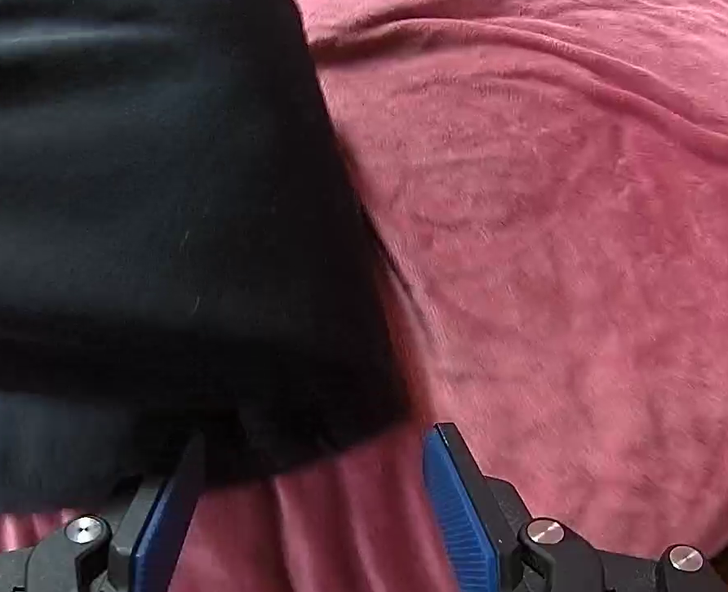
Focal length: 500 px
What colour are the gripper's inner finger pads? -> Blue
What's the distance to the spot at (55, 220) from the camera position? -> around 0.095 meters
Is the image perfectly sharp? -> No, partly motion-blurred
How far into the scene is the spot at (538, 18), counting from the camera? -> around 0.220 meters
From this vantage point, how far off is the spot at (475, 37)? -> around 0.217 meters
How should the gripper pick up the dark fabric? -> Pinch a loose edge of it and lift gently, without catching the blanket underneath.
